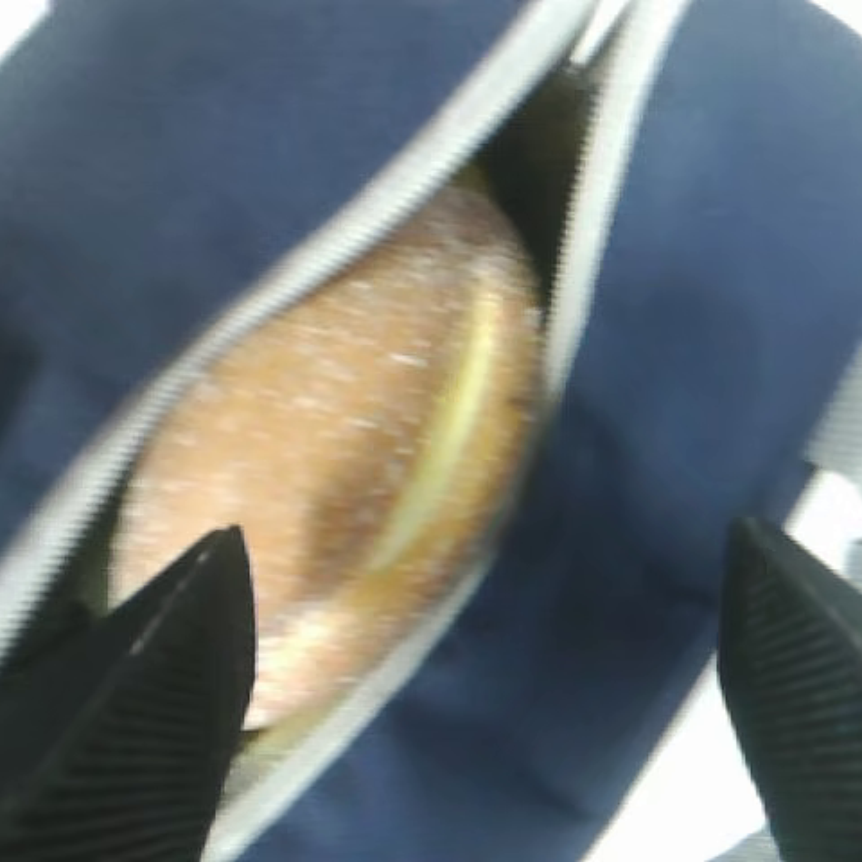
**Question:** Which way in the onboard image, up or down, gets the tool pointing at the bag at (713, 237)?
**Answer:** up

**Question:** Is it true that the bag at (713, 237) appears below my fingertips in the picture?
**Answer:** no

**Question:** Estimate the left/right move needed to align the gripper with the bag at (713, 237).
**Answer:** right: 0.039 m

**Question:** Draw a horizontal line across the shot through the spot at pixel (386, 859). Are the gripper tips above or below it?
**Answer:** above

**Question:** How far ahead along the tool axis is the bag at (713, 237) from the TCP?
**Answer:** 0.042 m

